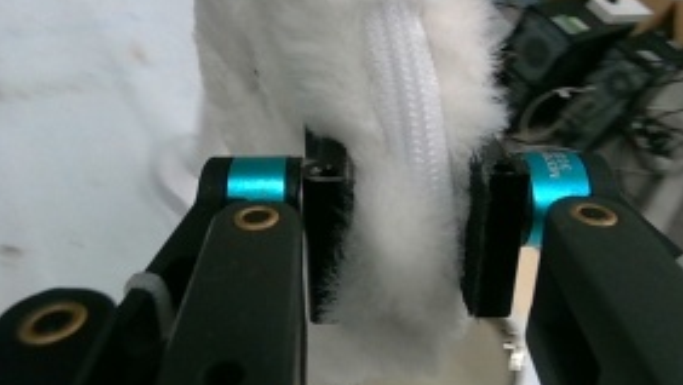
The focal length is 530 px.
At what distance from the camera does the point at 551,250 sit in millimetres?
74

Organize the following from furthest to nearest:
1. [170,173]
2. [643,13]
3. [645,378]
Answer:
[643,13] > [170,173] > [645,378]

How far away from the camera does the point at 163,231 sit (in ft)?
1.00

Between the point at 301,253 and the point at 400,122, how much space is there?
35 millimetres

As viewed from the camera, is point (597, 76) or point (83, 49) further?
point (597, 76)

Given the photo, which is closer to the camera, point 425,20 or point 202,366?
point 202,366

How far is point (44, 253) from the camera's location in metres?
0.28

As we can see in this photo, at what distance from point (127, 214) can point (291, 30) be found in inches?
9.41

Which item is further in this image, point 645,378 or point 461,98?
point 461,98

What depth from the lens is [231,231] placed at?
7.3 centimetres

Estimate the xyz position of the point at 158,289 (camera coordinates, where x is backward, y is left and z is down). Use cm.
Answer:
(-6.9, 2.4, 1.2)

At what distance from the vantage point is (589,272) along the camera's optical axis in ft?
0.21

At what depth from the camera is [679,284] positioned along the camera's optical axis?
61mm

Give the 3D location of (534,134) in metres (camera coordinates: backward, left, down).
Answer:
(-1.647, -0.610, -0.185)

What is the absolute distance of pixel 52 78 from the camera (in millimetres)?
350

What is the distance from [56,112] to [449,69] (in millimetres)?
314

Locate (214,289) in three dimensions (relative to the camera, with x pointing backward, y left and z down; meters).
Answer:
(-0.061, 0.015, 0.011)

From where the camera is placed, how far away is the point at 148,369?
6.4 cm

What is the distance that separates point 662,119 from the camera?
1.88m

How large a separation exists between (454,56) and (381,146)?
0.069ft

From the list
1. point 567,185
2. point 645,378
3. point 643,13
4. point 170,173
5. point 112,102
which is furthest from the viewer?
point 643,13
